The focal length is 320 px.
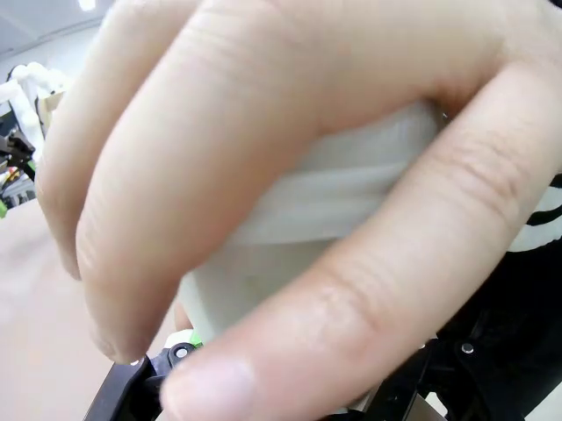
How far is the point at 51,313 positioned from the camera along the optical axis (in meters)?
0.271

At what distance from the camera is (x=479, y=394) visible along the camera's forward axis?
66mm

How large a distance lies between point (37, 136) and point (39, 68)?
0.463 meters

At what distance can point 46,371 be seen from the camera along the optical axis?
20.1cm

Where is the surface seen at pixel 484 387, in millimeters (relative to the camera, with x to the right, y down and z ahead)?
(57, 48, 67)

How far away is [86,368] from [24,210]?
633 mm

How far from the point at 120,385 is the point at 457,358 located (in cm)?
10.3

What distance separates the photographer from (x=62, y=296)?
299mm

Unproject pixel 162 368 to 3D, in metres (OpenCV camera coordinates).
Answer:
(-0.040, 0.051, 0.094)

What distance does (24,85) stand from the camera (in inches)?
56.58

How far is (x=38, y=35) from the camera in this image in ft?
12.005

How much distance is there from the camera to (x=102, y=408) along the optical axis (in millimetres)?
69

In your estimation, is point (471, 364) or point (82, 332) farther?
point (82, 332)

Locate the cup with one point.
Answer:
[290,264]

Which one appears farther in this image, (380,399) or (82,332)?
(82,332)

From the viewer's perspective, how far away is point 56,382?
0.191 metres

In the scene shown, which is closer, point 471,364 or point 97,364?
point 471,364

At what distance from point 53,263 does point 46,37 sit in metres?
6.324
